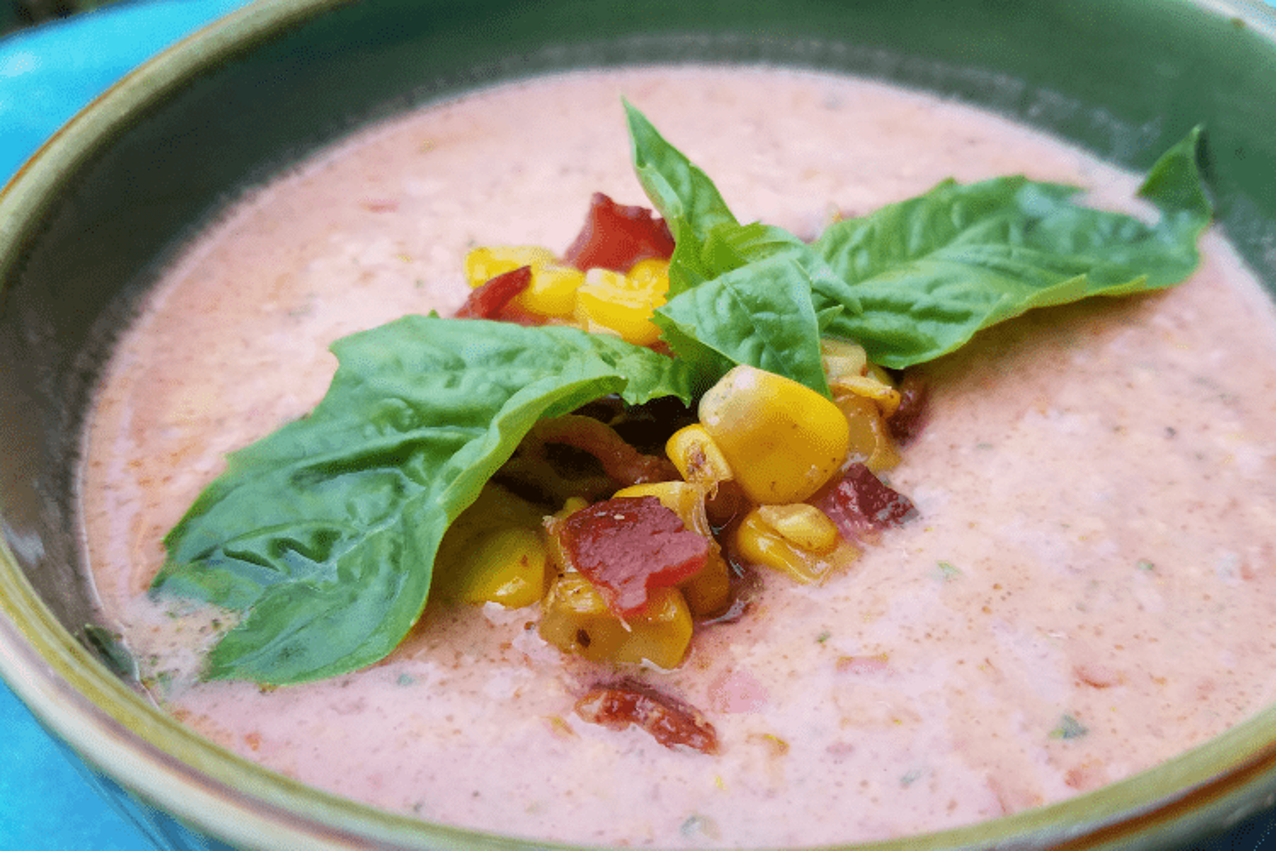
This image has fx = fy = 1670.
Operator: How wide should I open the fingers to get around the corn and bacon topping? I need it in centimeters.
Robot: 3.6 cm.
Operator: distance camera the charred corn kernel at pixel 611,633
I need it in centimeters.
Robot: 12.0 cm.
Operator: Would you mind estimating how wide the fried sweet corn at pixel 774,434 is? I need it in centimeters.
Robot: 1.1 cm.
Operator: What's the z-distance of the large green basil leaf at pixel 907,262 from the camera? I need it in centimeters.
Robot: 14.5 cm.
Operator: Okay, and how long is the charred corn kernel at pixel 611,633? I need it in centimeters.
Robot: 1.1 cm.
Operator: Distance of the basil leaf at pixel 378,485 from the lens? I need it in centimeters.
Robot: 12.5 cm.
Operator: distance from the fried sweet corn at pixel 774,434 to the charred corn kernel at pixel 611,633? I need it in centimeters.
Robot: 1.9 cm.
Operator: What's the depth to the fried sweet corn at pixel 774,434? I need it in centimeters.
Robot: 12.3 cm.
